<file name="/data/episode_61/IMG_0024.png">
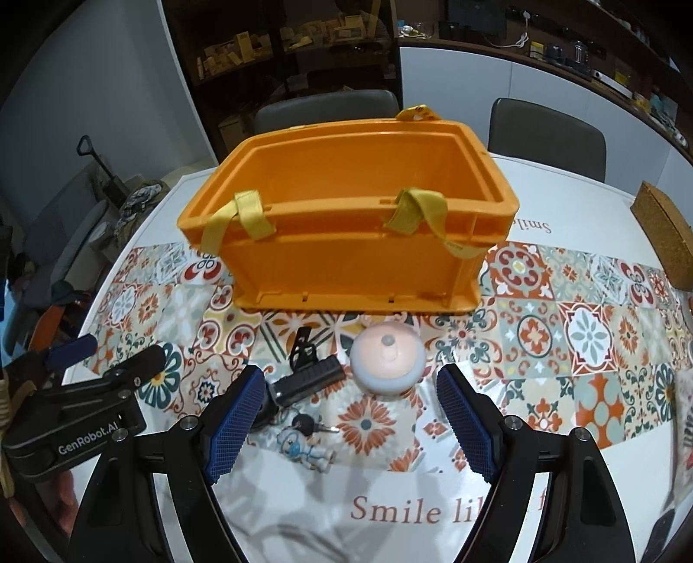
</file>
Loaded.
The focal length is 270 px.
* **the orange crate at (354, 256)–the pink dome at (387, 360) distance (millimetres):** 95
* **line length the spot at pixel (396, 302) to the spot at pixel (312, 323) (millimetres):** 95
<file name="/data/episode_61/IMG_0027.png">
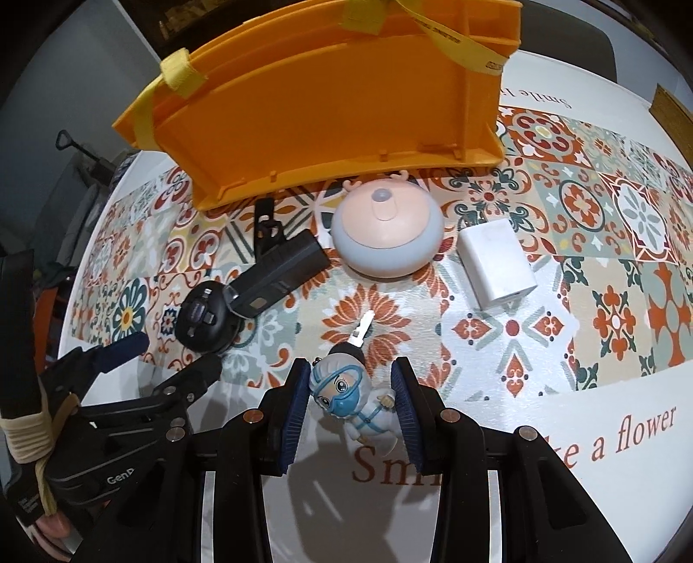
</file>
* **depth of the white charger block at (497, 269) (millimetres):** 132
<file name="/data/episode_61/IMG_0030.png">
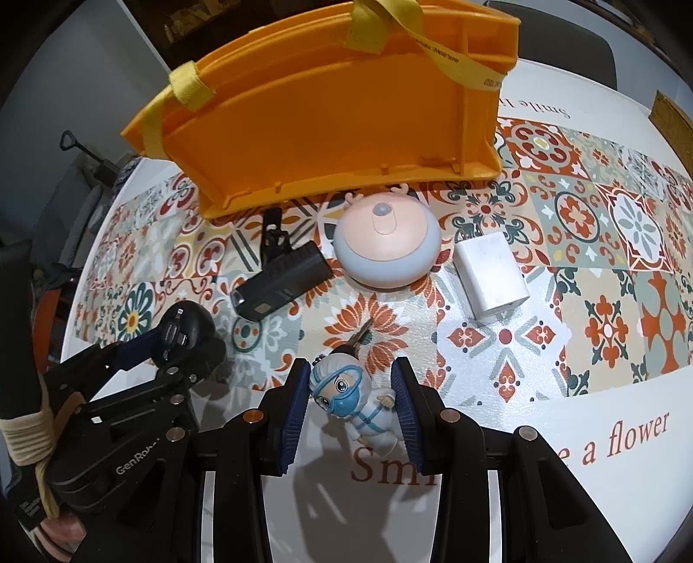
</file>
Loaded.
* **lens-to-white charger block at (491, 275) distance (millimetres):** 142
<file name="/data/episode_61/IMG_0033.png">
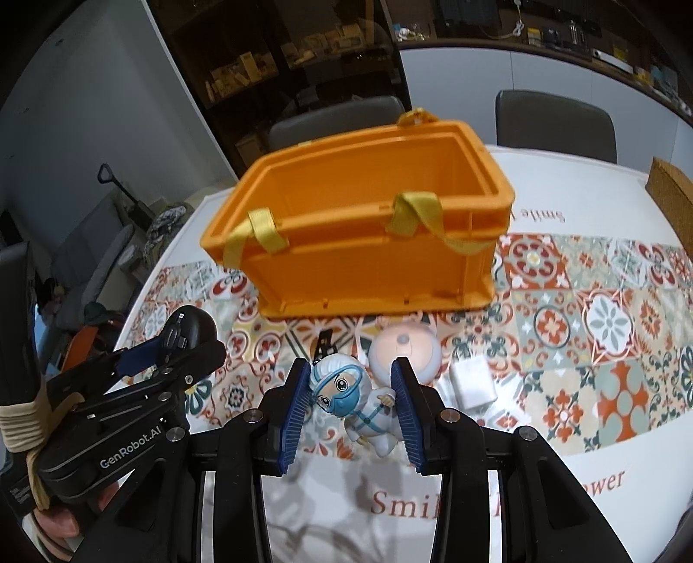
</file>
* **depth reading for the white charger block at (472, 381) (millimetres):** 215
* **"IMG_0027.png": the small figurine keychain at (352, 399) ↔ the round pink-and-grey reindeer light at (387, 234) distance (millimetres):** 89
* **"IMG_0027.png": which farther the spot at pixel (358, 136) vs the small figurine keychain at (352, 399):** spot at pixel (358, 136)
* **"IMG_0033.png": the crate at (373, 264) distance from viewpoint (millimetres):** 248
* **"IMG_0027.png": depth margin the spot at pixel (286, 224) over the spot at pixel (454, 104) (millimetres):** 76
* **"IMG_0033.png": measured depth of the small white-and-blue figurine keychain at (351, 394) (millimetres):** 106
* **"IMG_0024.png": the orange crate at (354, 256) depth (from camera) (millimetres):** 229
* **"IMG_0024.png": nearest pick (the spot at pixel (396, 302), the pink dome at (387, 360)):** pink dome at (387, 360)
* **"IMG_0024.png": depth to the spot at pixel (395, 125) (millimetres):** 272
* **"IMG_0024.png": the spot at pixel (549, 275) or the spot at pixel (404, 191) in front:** spot at pixel (404, 191)
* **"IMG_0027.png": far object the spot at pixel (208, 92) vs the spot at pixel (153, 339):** spot at pixel (153, 339)
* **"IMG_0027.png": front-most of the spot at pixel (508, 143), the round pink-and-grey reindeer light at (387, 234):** round pink-and-grey reindeer light at (387, 234)
